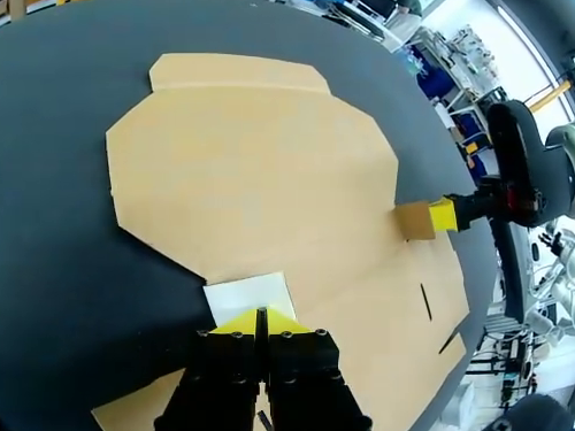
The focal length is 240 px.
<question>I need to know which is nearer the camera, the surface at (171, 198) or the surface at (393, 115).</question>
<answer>The surface at (171, 198)</answer>
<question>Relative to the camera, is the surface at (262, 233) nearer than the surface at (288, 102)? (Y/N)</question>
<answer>Y</answer>
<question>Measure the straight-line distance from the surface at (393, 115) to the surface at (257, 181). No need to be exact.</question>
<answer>275mm</answer>
